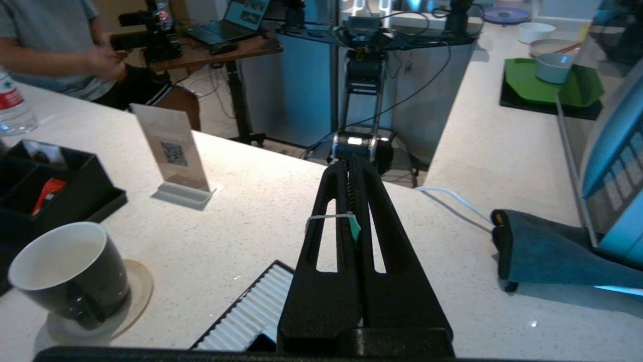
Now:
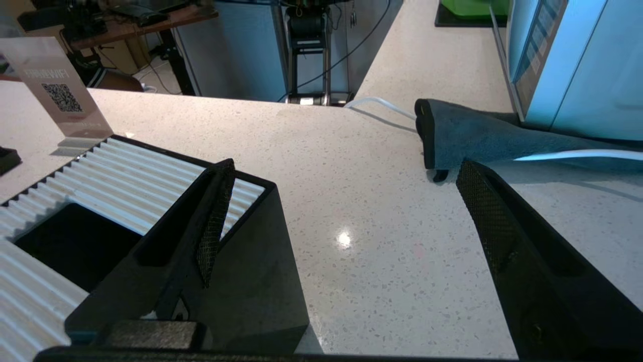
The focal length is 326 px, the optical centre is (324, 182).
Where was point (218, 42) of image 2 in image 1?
[273, 68]
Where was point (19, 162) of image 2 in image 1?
[125, 201]
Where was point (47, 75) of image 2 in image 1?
[168, 136]
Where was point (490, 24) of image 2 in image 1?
[555, 112]
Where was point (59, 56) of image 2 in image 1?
[183, 124]
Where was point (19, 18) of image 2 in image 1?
[111, 40]
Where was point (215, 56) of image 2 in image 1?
[269, 79]
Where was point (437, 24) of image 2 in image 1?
[501, 103]
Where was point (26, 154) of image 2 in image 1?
[130, 193]
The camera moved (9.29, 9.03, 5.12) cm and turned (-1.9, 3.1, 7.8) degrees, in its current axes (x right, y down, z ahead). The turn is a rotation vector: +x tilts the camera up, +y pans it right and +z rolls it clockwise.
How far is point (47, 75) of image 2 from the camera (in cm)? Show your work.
Same point in image 1: (168, 136)
Lens distortion: small
Without the rotation = (168, 136) rotated by (1.9, -3.1, -7.8) degrees = (139, 147)
Disparity in x = 139 − 47 = 92 px
Pixels from centre = 139 − 324 = -185 px
Depth = (focal length × move right − pixels from centre × move ahead) ÷ disparity = (326 × 9.29 − (-185) × 5.12) ÷ 92 = (3028.54 − (-947.2)) ÷ 92 = 3975.74 ÷ 92 = 43.2 cm
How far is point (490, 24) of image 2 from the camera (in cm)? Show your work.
Same point in image 1: (555, 112)
Lens distortion: small
Without the rotation = (555, 112) rotated by (1.9, -3.1, -7.8) degrees = (520, 74)
Disparity in y = 74 − 24 = 50 px
Pixels from centre = 74 − 182 = -108 px
Depth = (focal length × move down − pixels from centre × move ahead) ÷ disparity = (326 × 9.03 − (-108) × 5.12) ÷ 50 = (2943.78 − (-552.96)) ÷ 50 = 3496.74 ÷ 50 = 69.9 cm
